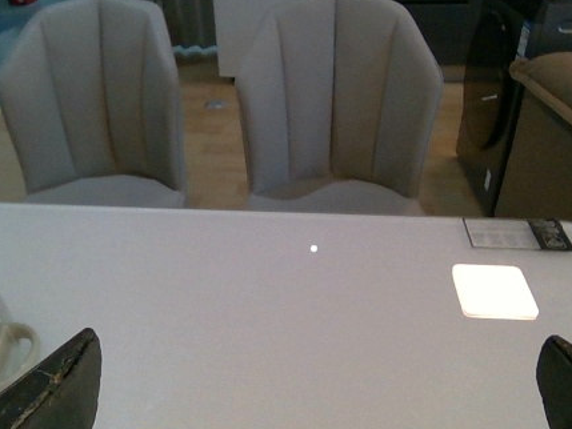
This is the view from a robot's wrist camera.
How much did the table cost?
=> Can't tell from the photo
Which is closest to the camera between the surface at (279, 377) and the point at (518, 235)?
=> the surface at (279, 377)
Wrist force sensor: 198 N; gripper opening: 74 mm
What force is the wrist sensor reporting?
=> 198 N
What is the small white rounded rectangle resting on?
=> The pale tabletop
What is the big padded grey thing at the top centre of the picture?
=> A chair
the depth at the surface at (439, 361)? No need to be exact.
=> approximately 0.56 m
